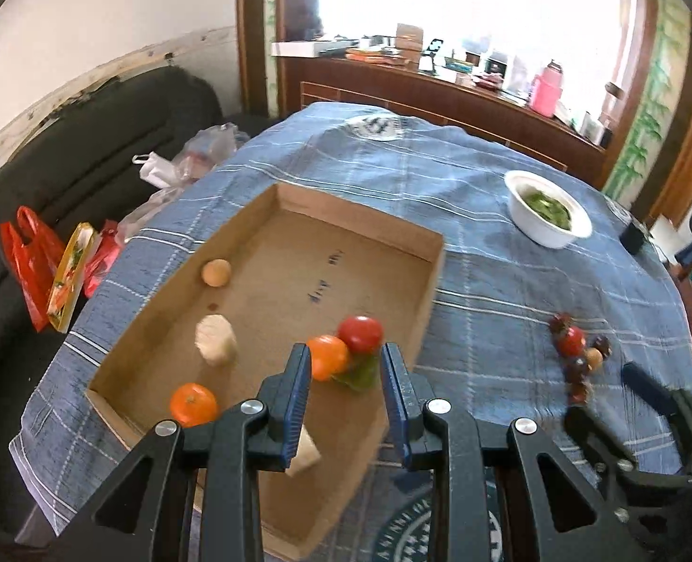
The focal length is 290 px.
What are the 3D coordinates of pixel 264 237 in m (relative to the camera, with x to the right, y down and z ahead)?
(-0.090, -0.048, 0.311)

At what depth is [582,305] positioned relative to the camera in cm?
27.6

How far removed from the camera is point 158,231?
0.955ft

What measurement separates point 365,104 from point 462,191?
0.637 m

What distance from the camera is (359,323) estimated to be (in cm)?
22.0

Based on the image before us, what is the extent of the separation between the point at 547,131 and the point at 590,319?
2.068 ft

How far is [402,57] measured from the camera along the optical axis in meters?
0.746

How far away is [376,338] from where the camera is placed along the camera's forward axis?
0.715 ft

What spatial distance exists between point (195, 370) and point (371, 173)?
13.81 inches

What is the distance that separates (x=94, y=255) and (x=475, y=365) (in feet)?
2.733

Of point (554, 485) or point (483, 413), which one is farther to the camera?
point (483, 413)

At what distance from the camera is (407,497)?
0.530ft

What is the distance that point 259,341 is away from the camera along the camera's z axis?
233 mm

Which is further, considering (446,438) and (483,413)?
(483,413)

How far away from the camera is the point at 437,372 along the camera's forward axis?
0.228 m

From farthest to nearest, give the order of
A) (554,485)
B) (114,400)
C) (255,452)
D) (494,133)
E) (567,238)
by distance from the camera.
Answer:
1. (494,133)
2. (567,238)
3. (114,400)
4. (255,452)
5. (554,485)

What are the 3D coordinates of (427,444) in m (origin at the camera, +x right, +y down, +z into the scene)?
(0.022, 0.044, 0.067)

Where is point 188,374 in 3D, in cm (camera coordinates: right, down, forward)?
(-13.0, 7.7, 20.8)

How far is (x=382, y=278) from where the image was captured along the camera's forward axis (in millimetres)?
284

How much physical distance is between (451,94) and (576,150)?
403mm

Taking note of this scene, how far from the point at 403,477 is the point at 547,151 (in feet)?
2.878

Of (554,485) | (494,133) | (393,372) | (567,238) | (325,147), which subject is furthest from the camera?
(494,133)
